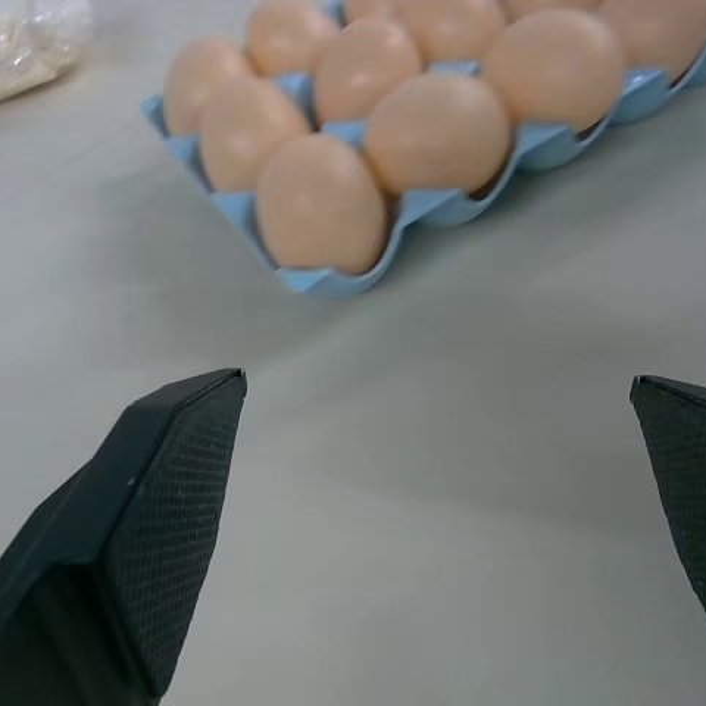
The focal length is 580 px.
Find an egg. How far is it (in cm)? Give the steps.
Location: (321, 214)
Edges: (256, 196), (386, 209)
Size in the image = √((386 − 256)² + (209 − 196)²) = 131 px
True size ≈ 4.4 cm
Depth = focal length × true size / size in the image = 580 × 4.4 / 131 = 19.5 cm
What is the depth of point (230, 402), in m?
0.095
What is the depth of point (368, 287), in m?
0.202
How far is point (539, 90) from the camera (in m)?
0.196
